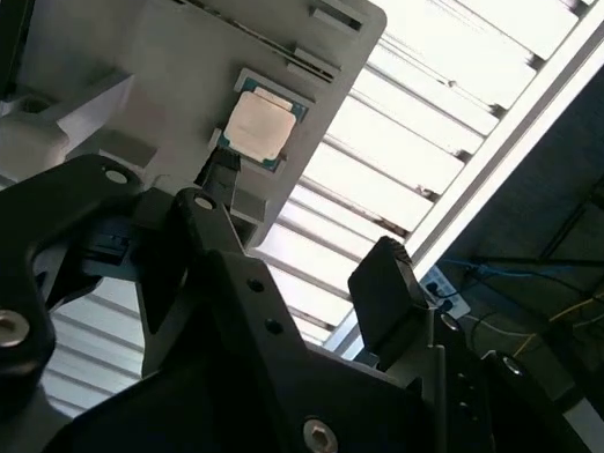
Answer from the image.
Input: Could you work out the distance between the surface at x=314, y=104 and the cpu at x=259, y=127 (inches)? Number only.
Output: 1.6
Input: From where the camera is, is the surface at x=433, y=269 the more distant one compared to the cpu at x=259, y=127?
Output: yes
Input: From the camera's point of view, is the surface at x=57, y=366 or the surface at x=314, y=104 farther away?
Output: surface at x=57, y=366
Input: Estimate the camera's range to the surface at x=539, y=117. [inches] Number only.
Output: 13.7
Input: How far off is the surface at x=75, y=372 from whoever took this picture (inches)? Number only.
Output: 18.2
